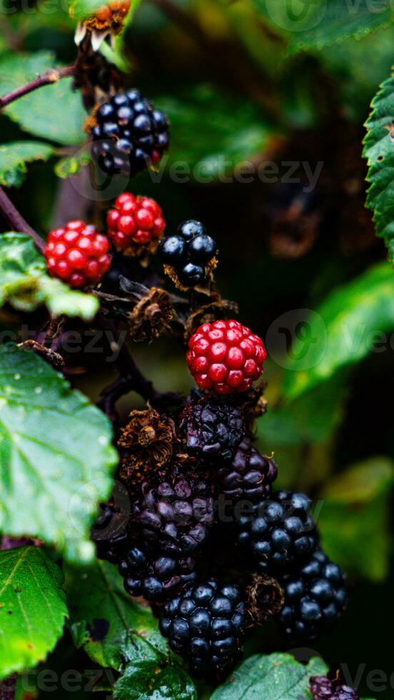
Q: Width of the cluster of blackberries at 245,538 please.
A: ~0.059 meters.
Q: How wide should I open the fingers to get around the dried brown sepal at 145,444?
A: ~0.013 meters.
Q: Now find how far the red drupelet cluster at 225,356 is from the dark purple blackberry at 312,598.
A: ~0.065 meters.
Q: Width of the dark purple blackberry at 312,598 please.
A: ~0.017 meters.
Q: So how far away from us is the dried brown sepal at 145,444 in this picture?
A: ~0.219 meters.
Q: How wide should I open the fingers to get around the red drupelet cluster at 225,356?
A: ~0.017 meters.
